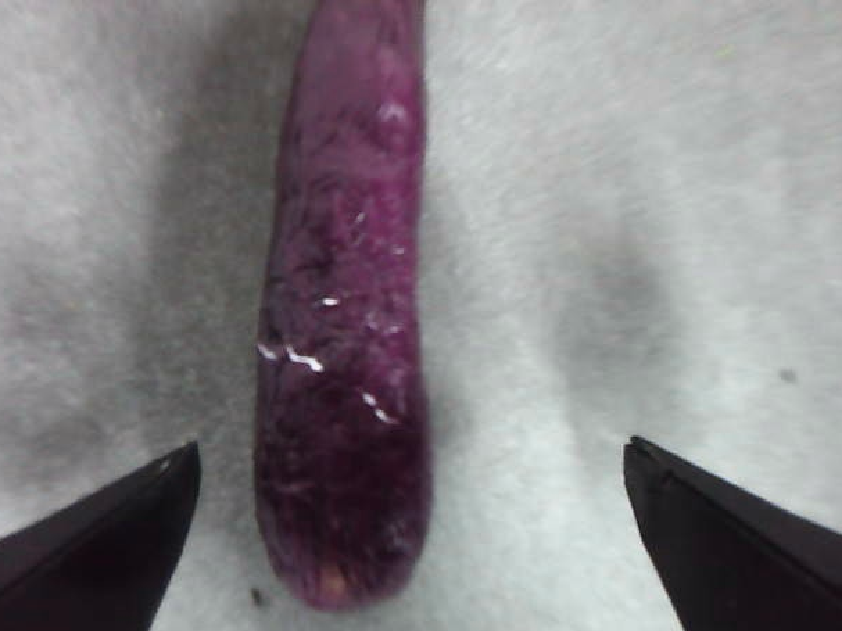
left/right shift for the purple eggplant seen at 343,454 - Left by 14mm
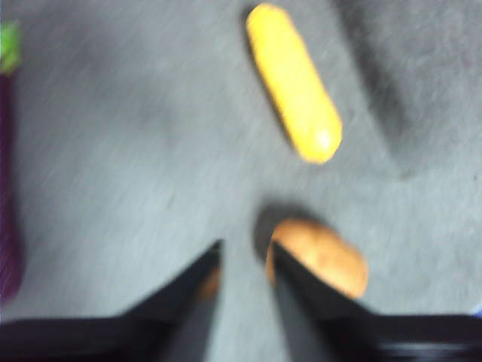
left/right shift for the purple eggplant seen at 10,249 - Left by 148mm
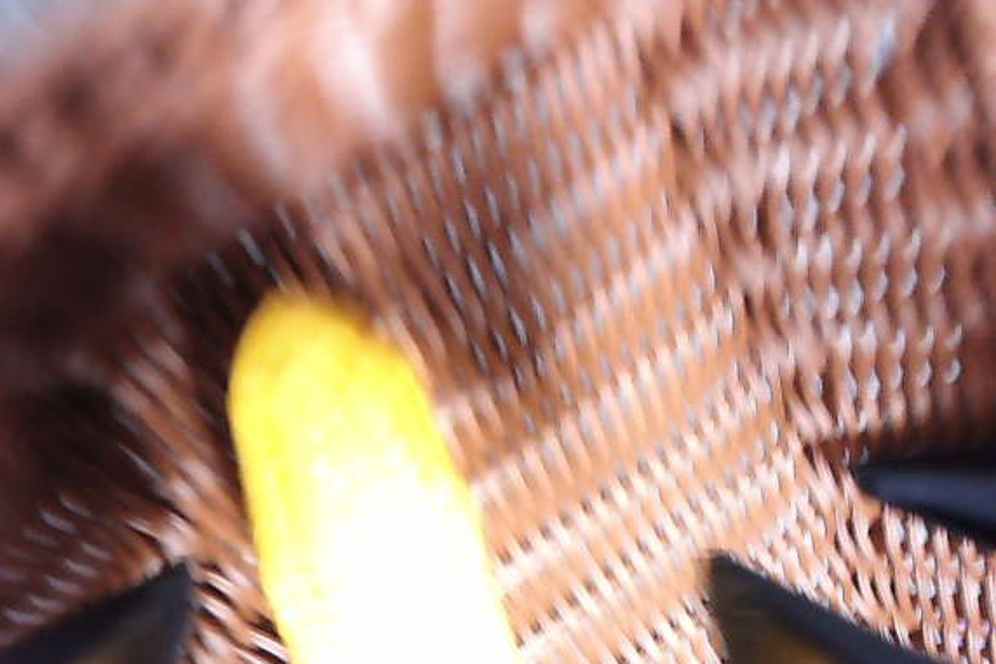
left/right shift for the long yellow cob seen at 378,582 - Left by 15mm
